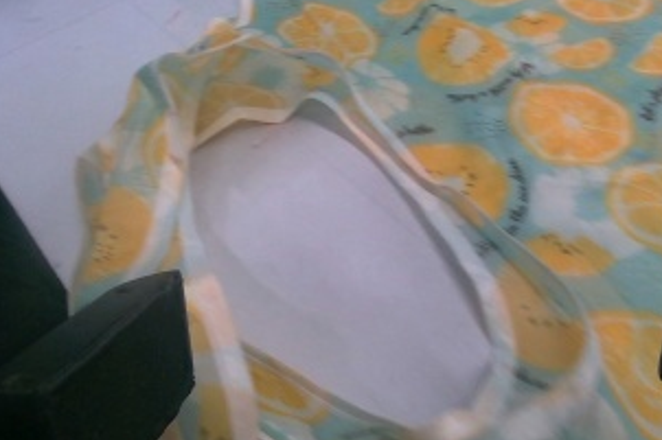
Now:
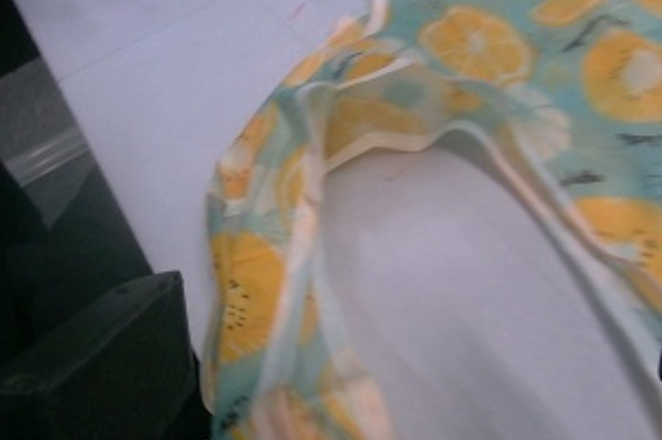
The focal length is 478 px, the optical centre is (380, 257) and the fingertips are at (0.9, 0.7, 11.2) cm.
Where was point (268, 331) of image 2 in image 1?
[133, 261]
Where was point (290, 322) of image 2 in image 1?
[154, 255]
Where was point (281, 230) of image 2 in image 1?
[148, 184]
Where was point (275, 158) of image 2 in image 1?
[140, 123]
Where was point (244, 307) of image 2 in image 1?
[112, 245]
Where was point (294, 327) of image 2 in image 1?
[158, 258]
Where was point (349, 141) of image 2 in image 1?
[217, 116]
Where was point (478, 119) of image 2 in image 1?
[330, 91]
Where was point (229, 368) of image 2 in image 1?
[93, 287]
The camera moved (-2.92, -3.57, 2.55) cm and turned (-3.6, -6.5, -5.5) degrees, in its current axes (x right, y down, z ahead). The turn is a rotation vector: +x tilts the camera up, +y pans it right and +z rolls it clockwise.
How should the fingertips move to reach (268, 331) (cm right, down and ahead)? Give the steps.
Match in image 1: (133, 261)
Lens distortion: small
Without the rotation = (133, 261) rotated by (3.6, 6.5, 5.5) degrees = (200, 211)
Shift in y = 211 - 331 = -120 px
Pixels from centre = 211 - 257 = -46 px
Depth = (focal length × move down - pixels from centre × move ahead) / shift = (478 × (-3.57) - (-46) × 2.55) / (-120) = (-1706.46 - (-117.3)) / (-120) = -1589.16 / (-120) = 13.2 cm
Right of the camera = (x - centre x) × depth / focal length = (268 - 380) × 13.2 / 478 = -3.1 cm
Down from the camera = (y - centre y) × depth / focal length = (331 - 257) × 13.2 / 478 = 2.0 cm
From the fingertips = (right, down, depth) - fingertips = (-3.1, 2.0, 13.2) - (0.9, 0.7, 11.2) = (-4.0, 1.3, 2.0) cm
Between the fingers? no
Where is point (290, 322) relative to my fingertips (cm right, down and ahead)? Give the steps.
Match in image 1: (154, 255)
Lens distortion: small
Without the rotation = (154, 255) rotated by (3.6, 6.5, 5.5) degrees = (219, 207)
Shift in y = 207 - 322 = -115 px
Pixels from centre = 207 - 257 = -50 px
Depth = (focal length × move down - pixels from centre × move ahead) / shift = (478 × (-3.57) - (-50) × 2.55) / (-115) = (-1706.46 - (-127.5)) / (-115) = -1578.96 / (-115) = 13.7 cm
Right of the camera = (x - centre x) × depth / focal length = (290 - 380) × 13.7 / 478 = -2.6 cm
Down from the camera = (y - centre y) × depth / focal length = (322 - 257) × 13.7 / 478 = 1.9 cm
From the fingertips = (right, down, depth) - fingertips = (-2.6, 1.9, 13.7) - (0.9, 0.7, 11.2) = (-3.5, 1.2, 2.5) cm
Between the fingers? no
